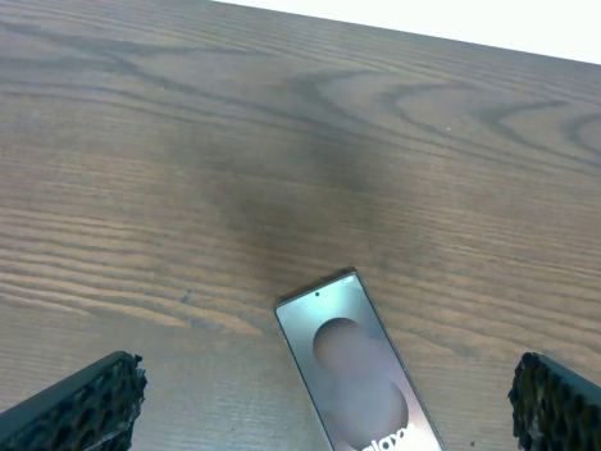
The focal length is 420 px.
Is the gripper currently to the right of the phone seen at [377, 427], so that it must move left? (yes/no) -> No
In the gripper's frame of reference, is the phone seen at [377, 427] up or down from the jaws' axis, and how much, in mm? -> 201 down
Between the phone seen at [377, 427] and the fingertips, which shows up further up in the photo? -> The fingertips
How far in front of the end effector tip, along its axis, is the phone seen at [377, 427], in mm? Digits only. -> 147
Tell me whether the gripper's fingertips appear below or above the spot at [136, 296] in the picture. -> Below
